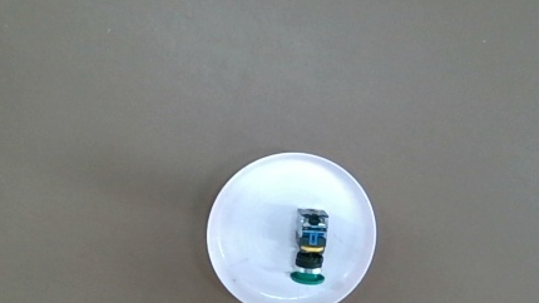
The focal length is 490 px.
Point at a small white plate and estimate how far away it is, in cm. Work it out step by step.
Position in the image: (255, 209)
Edge pixels: (207, 234), (375, 234)
Size in the image = 375 - 207 = 168 px
Actual size ≈ 18.9 cm
Depth = focal length · actual size / size in the image = 490 · 18.9 / 168 = 55.1 cm
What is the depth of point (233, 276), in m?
0.55
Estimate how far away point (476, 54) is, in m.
0.52
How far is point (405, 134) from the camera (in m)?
0.54
